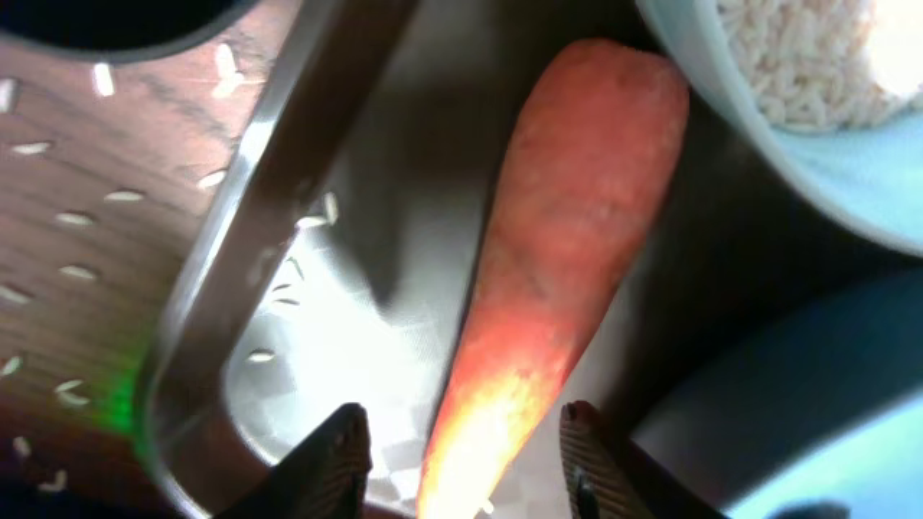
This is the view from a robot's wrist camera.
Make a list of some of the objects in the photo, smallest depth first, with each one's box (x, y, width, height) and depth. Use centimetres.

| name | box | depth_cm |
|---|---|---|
| light blue bowl | [636, 0, 287, 255] | 7.4 |
| orange carrot | [417, 40, 271, 479] | 7.6 |
| white rice grain | [0, 78, 19, 36] | 8.7 |
| white rice grain | [10, 141, 42, 15] | 9.2 |
| white rice grain | [104, 189, 42, 14] | 9.7 |
| white rice grain | [55, 210, 40, 16] | 9.9 |
| white rice grain | [59, 265, 39, 16] | 10.4 |
| white rice grain | [0, 284, 33, 22] | 10.6 |
| metal tray | [137, 0, 774, 519] | 10.8 |
| white rice grain | [0, 355, 23, 23] | 11.4 |
| white rice grain | [247, 349, 28, 14] | 11.7 |

